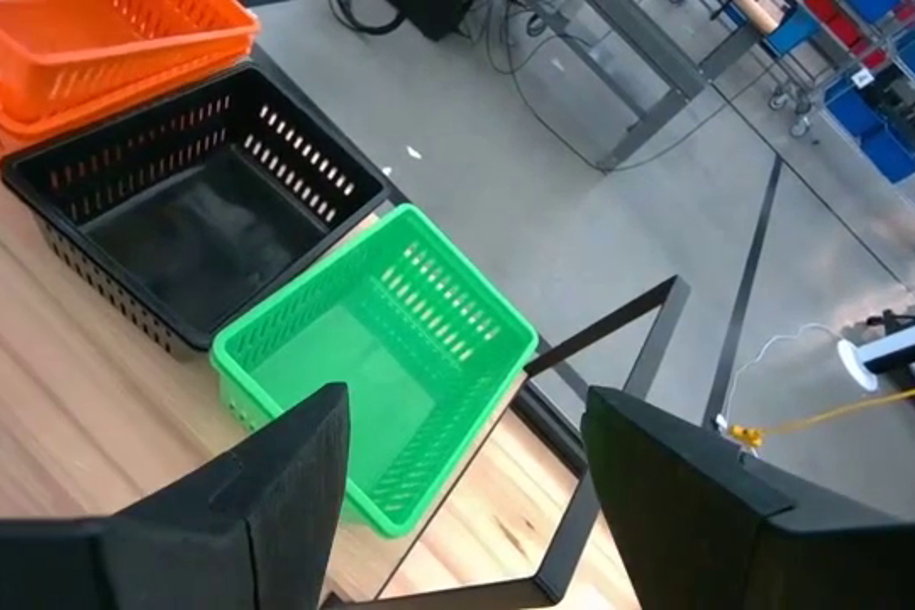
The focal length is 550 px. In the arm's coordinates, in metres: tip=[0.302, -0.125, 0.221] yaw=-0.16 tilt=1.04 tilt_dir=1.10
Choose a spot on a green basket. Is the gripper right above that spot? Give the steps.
Green basket: at (393, 322)
Spot straight below the gripper: (229, 577)
Offset right in the image: about 0.065 m
Offset up in the image: about 0.147 m
Image right, in the arm's axes = (cos(yaw), sin(yaw)) = (cos(-0.16), sin(-0.16)) = (0.987, -0.159)
Image up, in the arm's axes = (-sin(yaw), cos(yaw)) = (0.159, 0.987)
Move = offset right * image right + offset up * image up = 0.065 * (0.987, -0.159) + 0.147 * (0.159, 0.987) = (0.088, 0.135) m
Goal = tip + move = (0.302, -0.125) + (0.088, 0.135) = (0.390, 0.010) m
Distance to move = sqrt(0.088^2 + 0.135^2) = 0.161 m
Lined up (within 0.02 m)? 0.161 >= 0.02, so no
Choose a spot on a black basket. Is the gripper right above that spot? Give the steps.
Black basket: at (197, 195)
Spot straight below the gripper: (229, 577)
Offset right in the image: about -0.068 m
Offset up in the image: about 0.196 m
Image right, in the arm's axes = (cos(yaw), sin(yaw)) = (cos(-0.16), sin(-0.16)) = (0.987, -0.159)
Image up, in the arm's axes = (-sin(yaw), cos(yaw)) = (0.159, 0.987)
Move = offset right * image right + offset up * image up = -0.068 * (0.987, -0.159) + 0.196 * (0.159, 0.987) = (-0.036, 0.204) m
Goal = tip + move = (0.302, -0.125) + (-0.036, 0.204) = (0.266, 0.079) m
Distance to move = sqrt((-0.036)^2 + 0.204^2) = 0.207 m
Lined up (within 0.02 m)? 0.207 >= 0.02, so no
